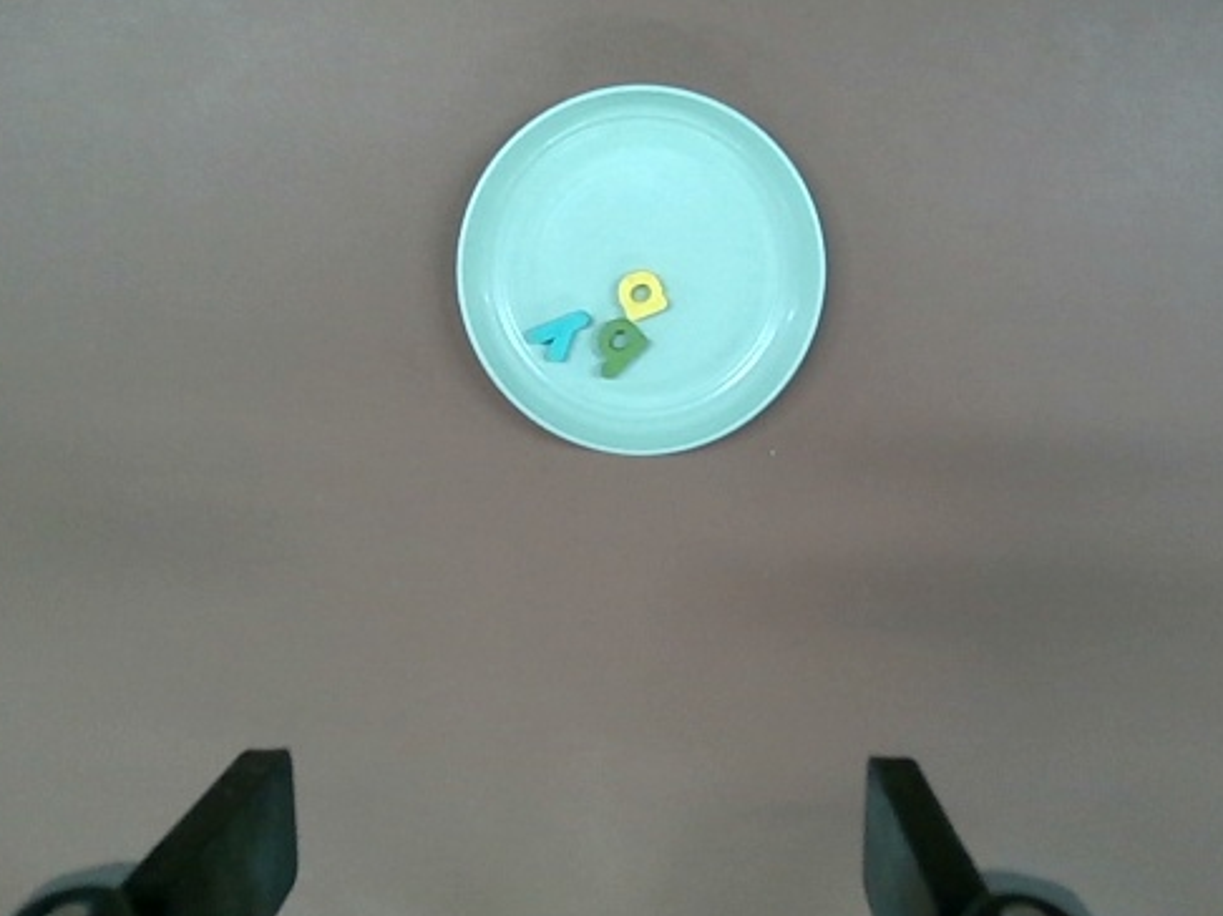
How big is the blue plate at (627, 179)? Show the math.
True size ≈ 19.8 cm
Edge pixels: (641, 86), (641, 454)
Size in pixels = 454 − 86 = 368 px
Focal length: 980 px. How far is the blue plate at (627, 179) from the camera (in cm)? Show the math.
Distance = focal length × true size ÷ size in pixels = 980 × 19.8 ÷ 368 = 52.7 cm
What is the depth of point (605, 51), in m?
0.523
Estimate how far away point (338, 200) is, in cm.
53.8
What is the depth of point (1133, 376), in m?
0.567
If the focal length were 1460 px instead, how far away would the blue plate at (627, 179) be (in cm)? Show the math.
Distance = focal length × true size ÷ size in pixels = 1460 × 19.8 ÷ 368 = 78.6 cm
